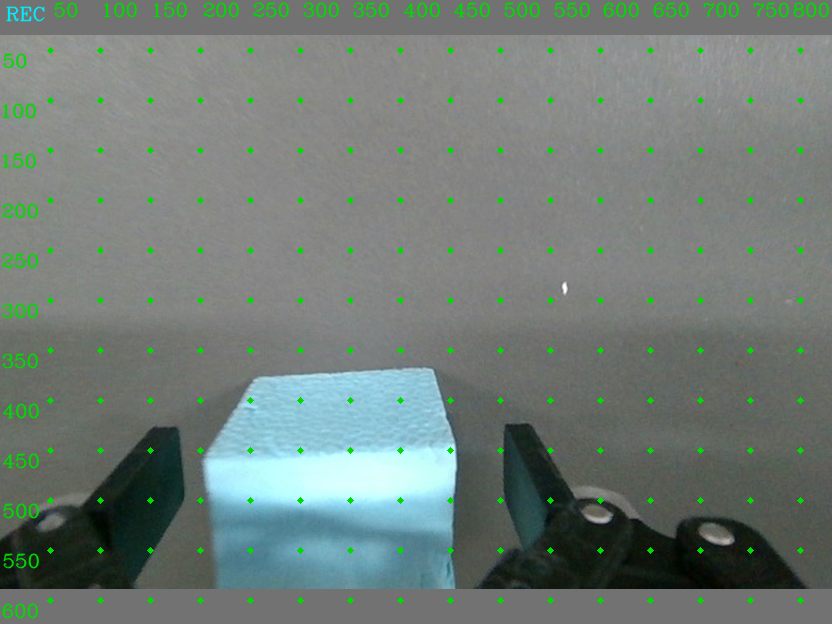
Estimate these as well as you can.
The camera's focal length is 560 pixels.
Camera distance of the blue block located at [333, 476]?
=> 123 millimetres or so.
